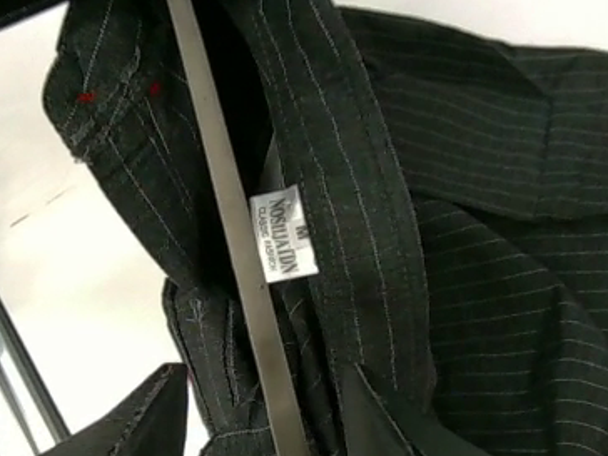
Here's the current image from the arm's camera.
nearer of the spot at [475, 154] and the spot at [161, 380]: spot at [161, 380]
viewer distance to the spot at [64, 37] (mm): 175
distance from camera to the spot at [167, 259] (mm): 210
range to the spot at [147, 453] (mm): 97
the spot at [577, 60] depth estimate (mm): 460
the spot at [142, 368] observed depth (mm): 452
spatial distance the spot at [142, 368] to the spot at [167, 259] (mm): 267
